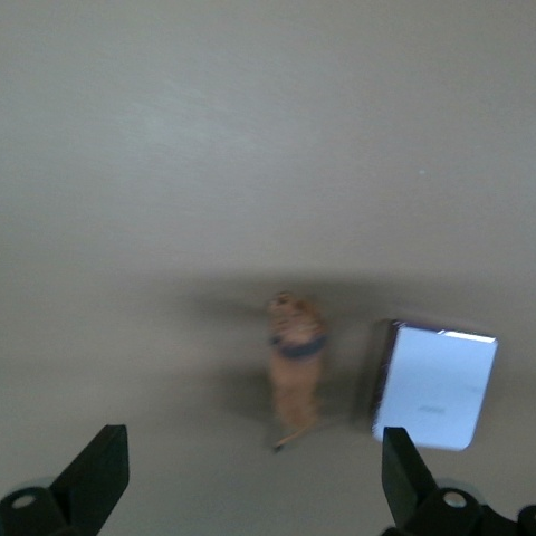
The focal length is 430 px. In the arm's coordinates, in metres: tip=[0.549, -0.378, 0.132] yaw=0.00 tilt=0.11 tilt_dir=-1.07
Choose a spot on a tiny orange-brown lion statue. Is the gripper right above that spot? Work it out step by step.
Tiny orange-brown lion statue: at (298, 334)
Going straight down, the gripper lands at: (258, 325)
Offset right in the image ≈ 0.023 m
Offset up in the image ≈ 0.013 m, after correcting for the viewing angle (in raw pixels, the point is below the landing spot)
Image right, in the arm's axes = (cos(yaw), sin(yaw)) = (cos(0.00), sin(0.00)) = (1.000, 0.000)
Image up, in the arm's axes = (-sin(yaw), cos(yaw)) = (0.000, 1.000)
Move = offset right × image right + offset up × image up = 0.023 × (1.000, 0.000) + 0.013 × (0.000, 1.000) = (0.023, 0.013) m
Target = tip + move = (0.549, -0.378) + (0.023, 0.013) = (0.572, -0.365) m
Length of the move = √(0.023² + 0.013²) = 0.026 m
Lined up (within 0.02 m)? 0.026 ≥ 0.02, so no
